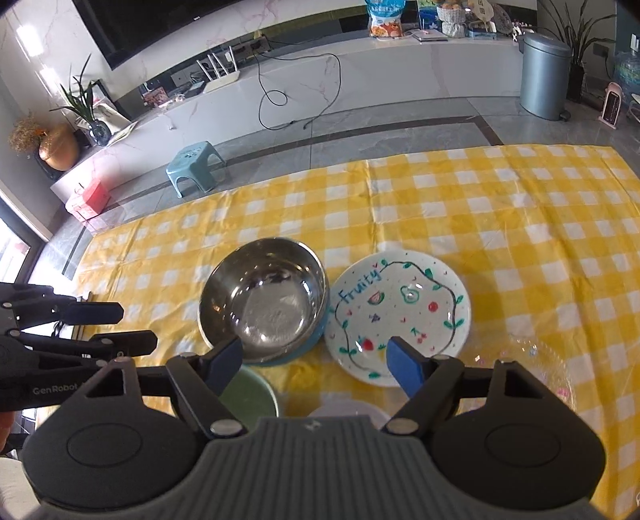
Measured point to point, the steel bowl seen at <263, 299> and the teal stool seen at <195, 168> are 110cm apart.
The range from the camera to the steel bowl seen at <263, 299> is 30cm.
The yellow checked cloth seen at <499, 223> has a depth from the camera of 32cm.
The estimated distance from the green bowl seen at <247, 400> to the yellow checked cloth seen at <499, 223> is 35cm.
